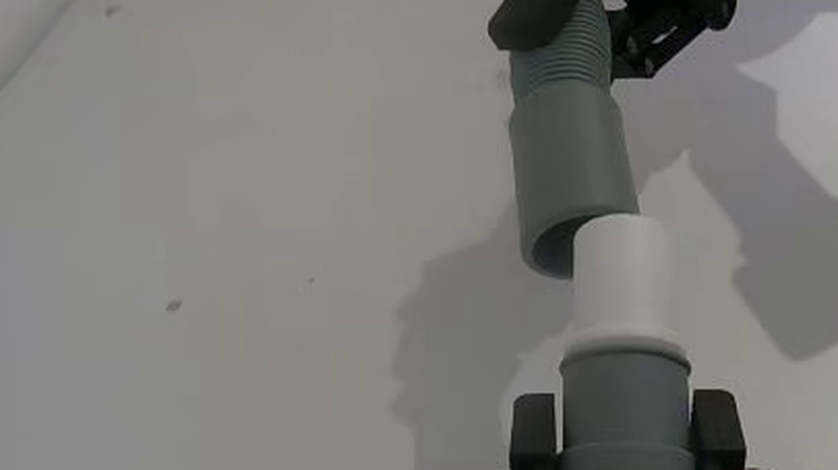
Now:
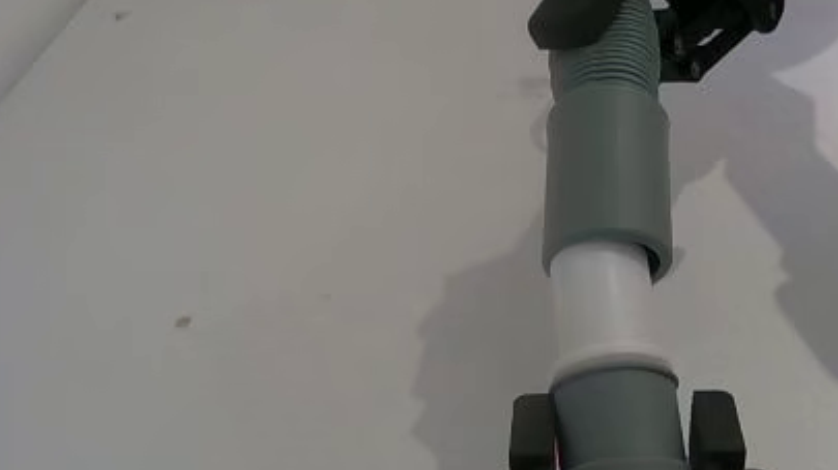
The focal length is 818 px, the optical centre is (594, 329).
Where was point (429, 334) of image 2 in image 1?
[407, 316]
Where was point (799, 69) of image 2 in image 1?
[763, 61]
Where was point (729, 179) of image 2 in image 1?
[692, 168]
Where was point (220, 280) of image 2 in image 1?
[211, 266]
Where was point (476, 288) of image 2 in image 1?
[452, 273]
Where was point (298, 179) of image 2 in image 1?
[285, 170]
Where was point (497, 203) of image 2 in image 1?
[473, 192]
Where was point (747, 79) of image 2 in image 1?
[713, 72]
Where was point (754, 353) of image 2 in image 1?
[710, 331]
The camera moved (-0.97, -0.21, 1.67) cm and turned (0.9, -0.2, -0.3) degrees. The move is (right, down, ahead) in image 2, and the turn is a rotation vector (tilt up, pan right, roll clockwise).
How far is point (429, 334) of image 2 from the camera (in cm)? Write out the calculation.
Same point in image 1: (407, 316)
Lens distortion: small
With the camera's turn undone = (407, 316) rotated by (-0.9, 0.2, 0.3) degrees = (410, 328)
Disparity in x = 410 − 429 = -19 px
Pixels from centre = 410 − 594 = -184 px
Depth = (focal length × move right − pixels from centre × move ahead) / disparity = (818 × (-0.97) − (-184) × 1.67) / (-19) = (-793.46 − (-307.28)) / (-19) = -486.18 / (-19) = 25.6 cm
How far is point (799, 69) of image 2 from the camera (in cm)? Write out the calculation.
Same point in image 1: (763, 61)
Lens distortion: small
With the camera's turn undone = (763, 61) rotated by (-0.9, 0.2, 0.3) degrees = (766, 76)
Disparity in x = 766 − 799 = -33 px
Pixels from centre = 766 − 594 = 172 px
Depth = (focal length × move right − pixels from centre × move ahead) / disparity = (818 × (-0.97) − 172 × 1.67) / (-33) = (-793.46 − 287.24) / (-33) = -1080.7 / (-33) = 32.7 cm
